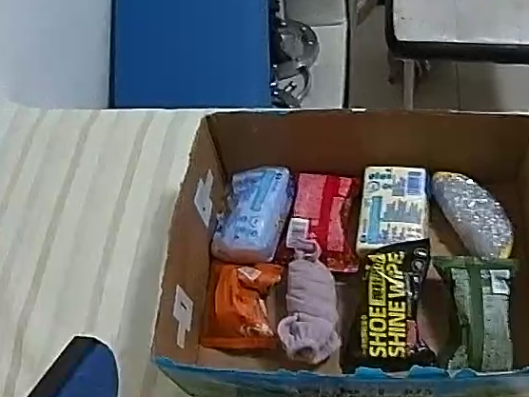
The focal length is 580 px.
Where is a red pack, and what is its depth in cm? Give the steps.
Pixel: (323, 206)
Endpoints: (290, 220), (350, 224)
Apparent span = √((350 - 290)² + (224 - 220)²) = 60 px
Physical span ≈ 6.0 cm
Distance from the camera = focal length · physical span / apparent span = 580 · 6.0 / 60 = 58.0 cm
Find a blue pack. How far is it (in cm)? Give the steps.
Pixel: (255, 212)
Endpoints: (240, 263), (268, 167)
Apparent span = √((268 - 240)² + (263 - 167)²) = 100 px
Physical span ≈ 10.4 cm
Distance from the camera = focal length · physical span / apparent span = 580 · 10.4 / 100 = 60.3 cm
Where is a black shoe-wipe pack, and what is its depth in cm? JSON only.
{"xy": [389, 310], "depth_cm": 52.0}
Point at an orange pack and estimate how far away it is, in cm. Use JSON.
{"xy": [239, 307], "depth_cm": 51.2}
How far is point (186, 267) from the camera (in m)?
0.524
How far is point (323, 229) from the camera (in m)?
0.572
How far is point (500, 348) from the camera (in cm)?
48.5
